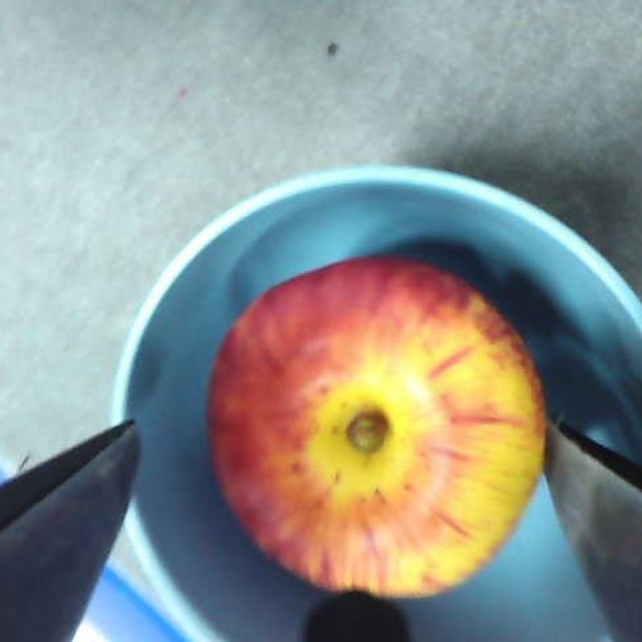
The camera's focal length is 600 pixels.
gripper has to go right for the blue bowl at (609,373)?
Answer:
Yep
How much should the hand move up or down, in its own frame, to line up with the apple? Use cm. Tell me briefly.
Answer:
Go 1.5 centimetres up.
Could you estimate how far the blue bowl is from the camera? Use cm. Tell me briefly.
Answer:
Looks like 13.3 centimetres.
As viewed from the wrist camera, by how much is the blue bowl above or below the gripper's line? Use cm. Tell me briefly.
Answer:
1.3 centimetres up.
